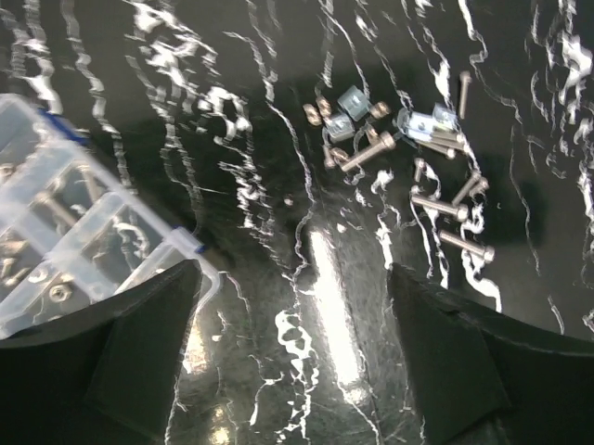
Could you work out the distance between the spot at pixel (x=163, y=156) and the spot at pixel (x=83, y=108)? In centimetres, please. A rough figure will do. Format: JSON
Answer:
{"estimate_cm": 7}
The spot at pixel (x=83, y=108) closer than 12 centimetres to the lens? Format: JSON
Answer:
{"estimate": false}
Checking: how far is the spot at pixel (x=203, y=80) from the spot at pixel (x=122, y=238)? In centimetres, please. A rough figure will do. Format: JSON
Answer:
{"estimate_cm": 14}
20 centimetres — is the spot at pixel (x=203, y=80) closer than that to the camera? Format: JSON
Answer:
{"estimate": false}
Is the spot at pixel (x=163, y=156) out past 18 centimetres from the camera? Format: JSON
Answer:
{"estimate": true}
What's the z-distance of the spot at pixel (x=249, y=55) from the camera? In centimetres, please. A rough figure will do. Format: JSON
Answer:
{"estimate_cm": 29}
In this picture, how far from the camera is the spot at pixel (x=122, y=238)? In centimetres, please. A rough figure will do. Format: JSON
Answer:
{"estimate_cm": 29}
